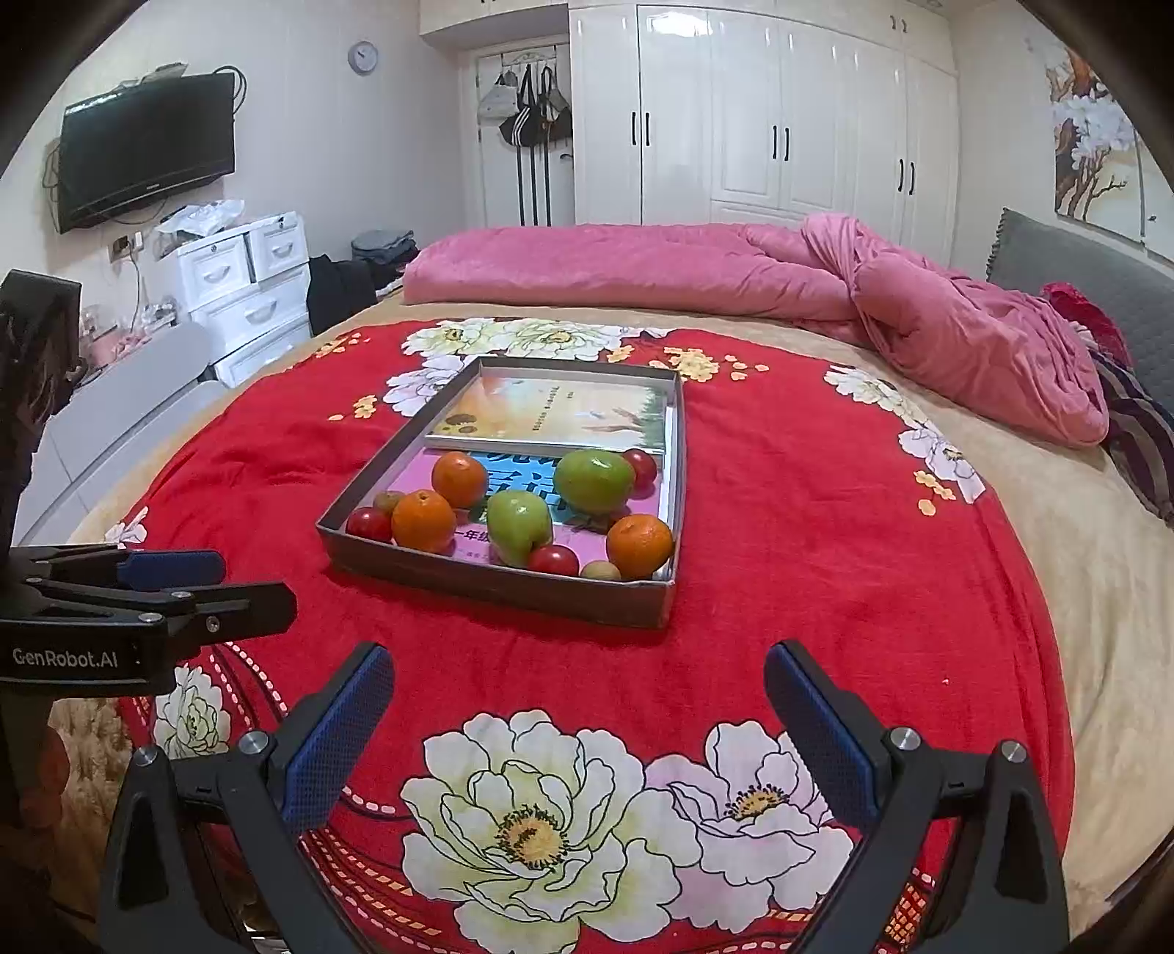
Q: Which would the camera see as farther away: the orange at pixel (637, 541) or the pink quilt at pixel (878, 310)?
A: the pink quilt
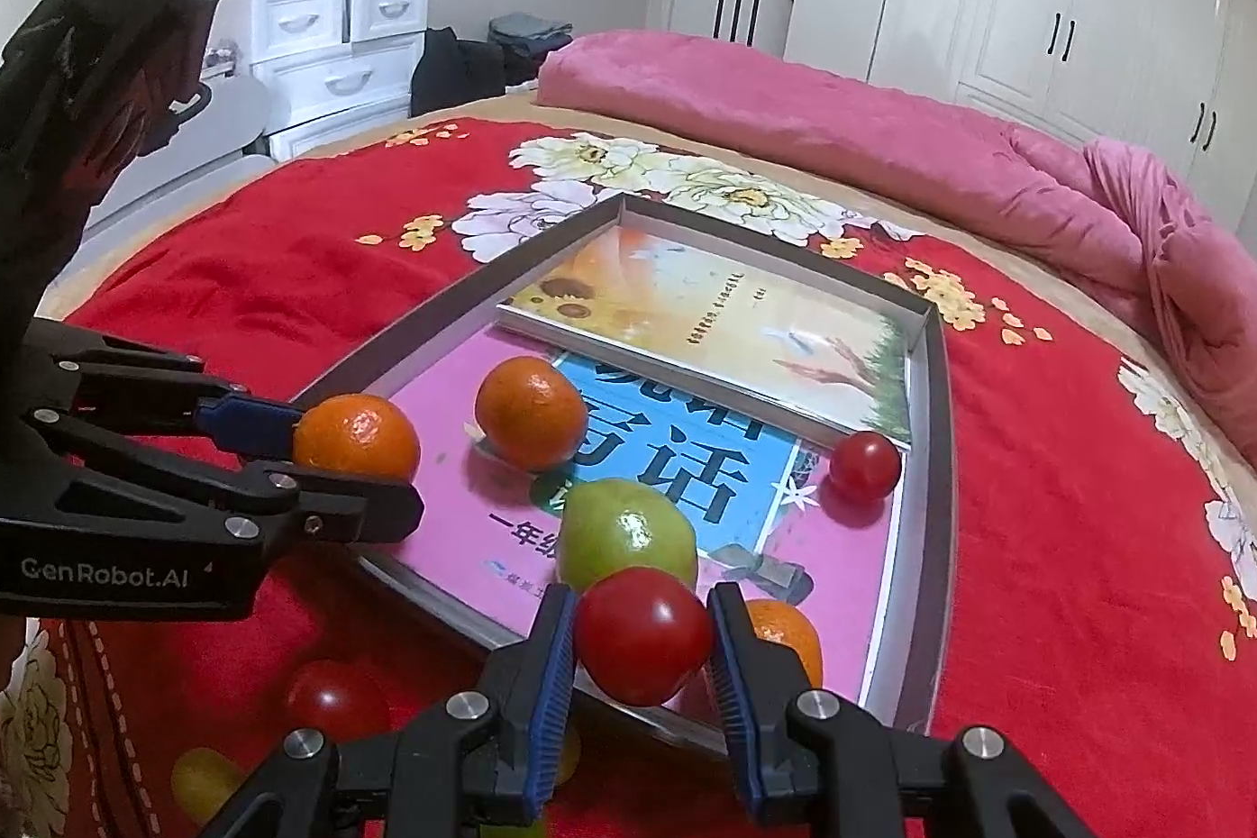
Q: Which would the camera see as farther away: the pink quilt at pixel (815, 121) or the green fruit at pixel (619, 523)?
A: the pink quilt
